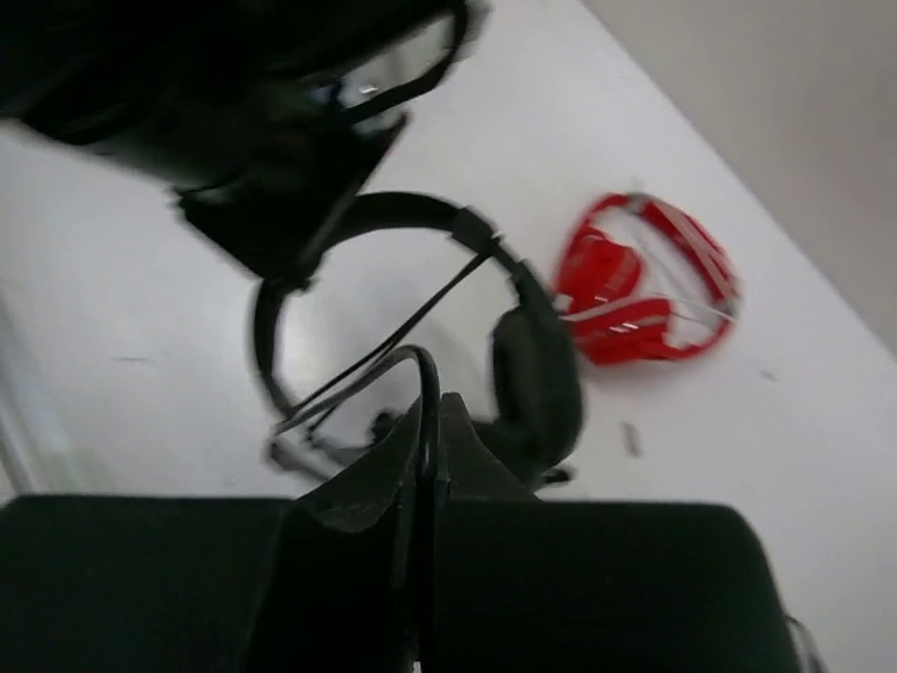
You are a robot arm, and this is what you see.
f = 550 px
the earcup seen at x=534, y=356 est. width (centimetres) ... 4.9
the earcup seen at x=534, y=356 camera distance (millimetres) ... 307
